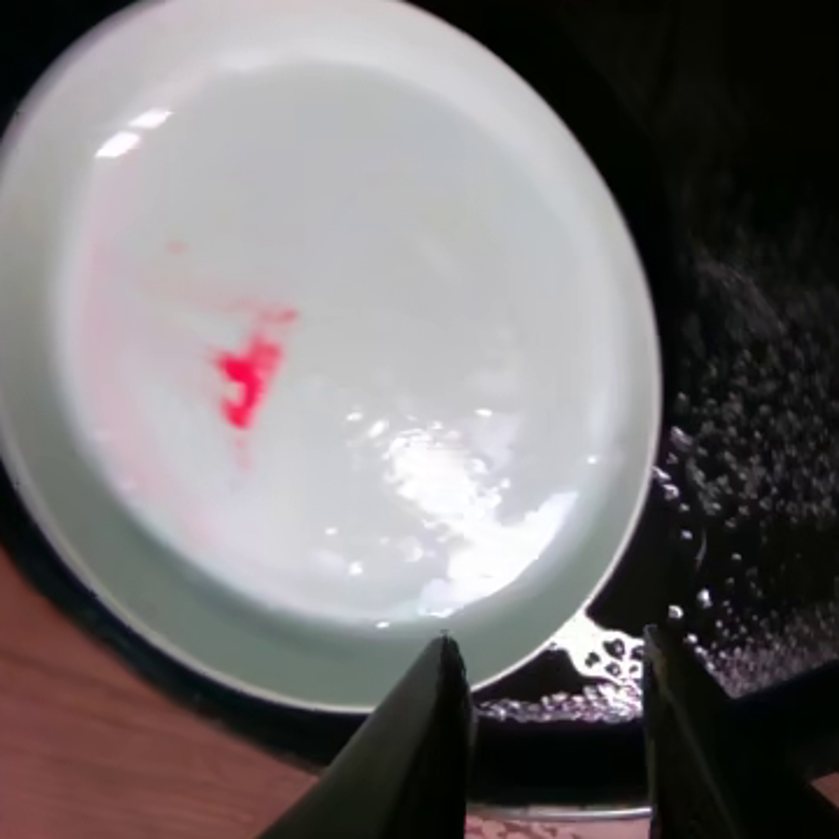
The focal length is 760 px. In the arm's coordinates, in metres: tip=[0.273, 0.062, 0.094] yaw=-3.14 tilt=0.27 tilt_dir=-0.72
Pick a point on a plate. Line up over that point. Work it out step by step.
Plate: at (313, 334)
Spot straight below the gripper: (613, 464)
Error right in the image: about -0.082 m
Error up in the image: about 0.028 m
Image right, in the arm's axes = (cos(yaw), sin(yaw)) = (cos(-3.14), sin(-3.14)) = (-1.000, -0.002)
Image up, in the arm's axes = (-sin(yaw), cos(yaw)) = (0.002, -1.000)
Move = error right * image right + error up * image up = -0.082 * (-1.000, -0.002) + 0.028 * (0.002, -1.000) = (0.082, -0.028) m
New position = tip + move = (0.273, 0.062) + (0.082, -0.028) = (0.355, 0.034) m
Length of the move = sqrt(0.082^2 + (-0.028)^2) = 0.087 m
Lined up before moving (within 0.02 m)? 0.087 >= 0.02, so no
